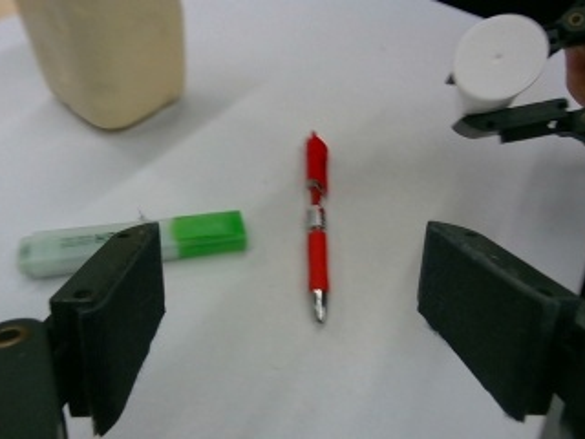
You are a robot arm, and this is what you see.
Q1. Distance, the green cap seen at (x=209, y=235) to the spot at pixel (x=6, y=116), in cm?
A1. Approximately 18.8 cm.

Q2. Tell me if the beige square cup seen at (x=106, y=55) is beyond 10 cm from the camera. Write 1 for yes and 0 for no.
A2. 1

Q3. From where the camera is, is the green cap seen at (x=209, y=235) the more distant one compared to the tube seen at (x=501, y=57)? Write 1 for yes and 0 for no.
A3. 1

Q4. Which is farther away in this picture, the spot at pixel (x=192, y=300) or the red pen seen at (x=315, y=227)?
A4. Probably the red pen seen at (x=315, y=227).

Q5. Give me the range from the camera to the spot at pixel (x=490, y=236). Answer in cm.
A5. I'd say 27.3 cm.

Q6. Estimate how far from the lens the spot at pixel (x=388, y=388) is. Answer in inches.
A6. Roughly 7.8 in from the viewpoint.

